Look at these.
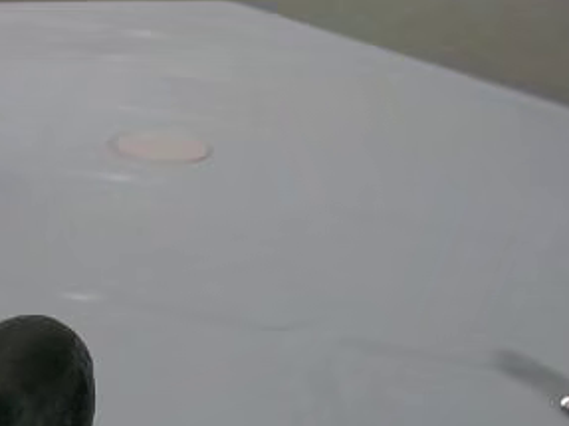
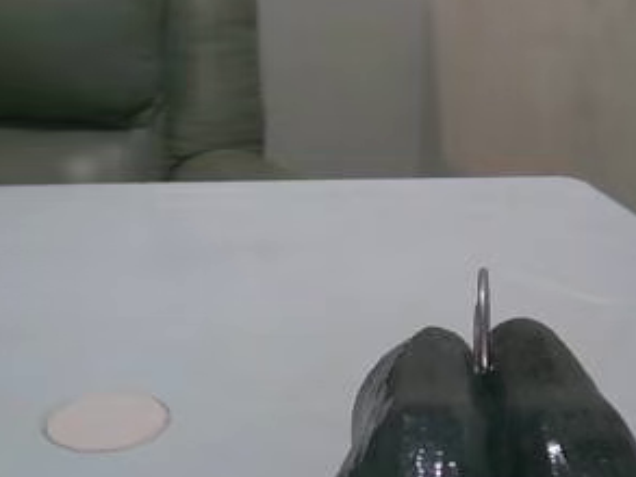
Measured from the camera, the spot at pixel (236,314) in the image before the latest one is 25.0cm away.
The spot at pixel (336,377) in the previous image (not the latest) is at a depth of 22.2cm.
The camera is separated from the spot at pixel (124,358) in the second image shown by 42.8cm.
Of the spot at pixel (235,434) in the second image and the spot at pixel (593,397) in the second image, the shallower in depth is the spot at pixel (593,397) in the second image.
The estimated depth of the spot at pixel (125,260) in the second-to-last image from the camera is 27.7cm.
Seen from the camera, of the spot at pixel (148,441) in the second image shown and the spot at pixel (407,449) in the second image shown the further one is the spot at pixel (148,441) in the second image shown.
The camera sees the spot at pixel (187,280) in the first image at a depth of 26.9cm.
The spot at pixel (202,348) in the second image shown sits 44.0cm from the camera.
